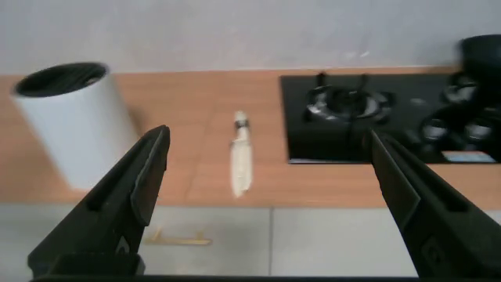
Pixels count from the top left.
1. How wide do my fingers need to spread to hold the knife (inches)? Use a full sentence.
Measured across, the knife comes to 1.8 in.
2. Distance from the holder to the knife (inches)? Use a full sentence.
The distance from the knife to the holder is 11.7 in.
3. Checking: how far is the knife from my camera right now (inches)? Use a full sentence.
The z-distance from the camera to the knife is 21.0 in.
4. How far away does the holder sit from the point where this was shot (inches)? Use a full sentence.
The depth of the holder is 15.9 in.
